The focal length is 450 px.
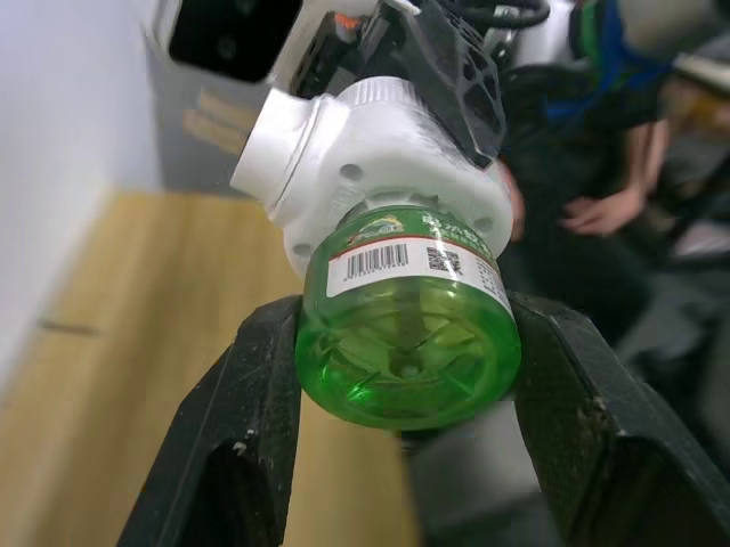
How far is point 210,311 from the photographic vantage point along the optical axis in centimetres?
42.8

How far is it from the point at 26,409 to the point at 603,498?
15.41 inches

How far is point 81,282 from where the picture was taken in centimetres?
42.1

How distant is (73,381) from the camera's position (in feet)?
1.139

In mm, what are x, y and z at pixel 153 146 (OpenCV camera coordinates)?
(-308, -185, 650)

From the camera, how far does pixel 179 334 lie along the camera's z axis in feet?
1.315

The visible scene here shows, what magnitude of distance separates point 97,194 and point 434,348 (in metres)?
0.514

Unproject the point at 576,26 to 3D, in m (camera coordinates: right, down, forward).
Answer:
(0.130, -0.151, 0.269)

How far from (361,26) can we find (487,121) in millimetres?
64

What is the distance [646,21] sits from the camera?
0.792ft

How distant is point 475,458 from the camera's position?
37.8cm

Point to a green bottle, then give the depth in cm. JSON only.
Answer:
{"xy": [407, 336], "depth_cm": 8.0}

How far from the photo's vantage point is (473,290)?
0.256ft

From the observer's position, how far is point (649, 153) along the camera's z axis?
890 millimetres

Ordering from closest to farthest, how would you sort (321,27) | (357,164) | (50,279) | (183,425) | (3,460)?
1. (183,425)
2. (357,164)
3. (321,27)
4. (3,460)
5. (50,279)

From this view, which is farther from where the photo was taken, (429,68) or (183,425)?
(429,68)

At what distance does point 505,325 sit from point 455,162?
0.134 ft

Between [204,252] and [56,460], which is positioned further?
[204,252]
